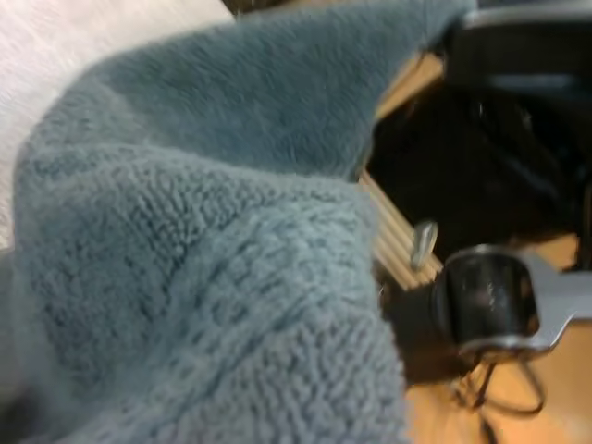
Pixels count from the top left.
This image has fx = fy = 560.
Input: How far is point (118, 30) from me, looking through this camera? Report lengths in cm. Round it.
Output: Roughly 43cm.
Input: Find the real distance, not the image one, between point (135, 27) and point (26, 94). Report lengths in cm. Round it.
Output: Close to 11cm.
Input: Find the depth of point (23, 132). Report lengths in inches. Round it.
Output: Maybe 14in.
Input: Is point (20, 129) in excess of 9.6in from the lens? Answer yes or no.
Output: yes
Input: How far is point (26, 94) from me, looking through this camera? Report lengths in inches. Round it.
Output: Its depth is about 15in.
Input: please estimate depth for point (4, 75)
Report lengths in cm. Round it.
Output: 36cm.
